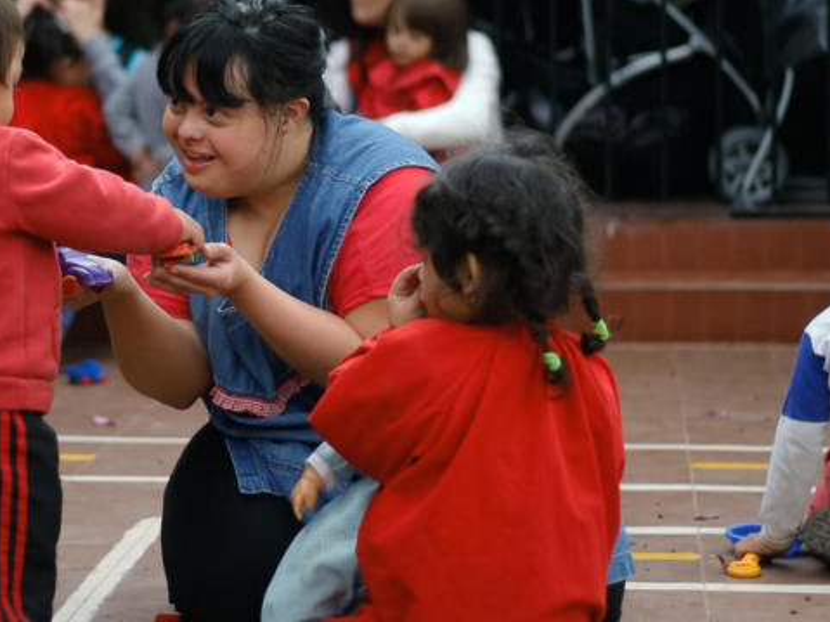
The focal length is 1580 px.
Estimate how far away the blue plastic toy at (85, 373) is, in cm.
578.5
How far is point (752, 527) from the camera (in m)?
3.70
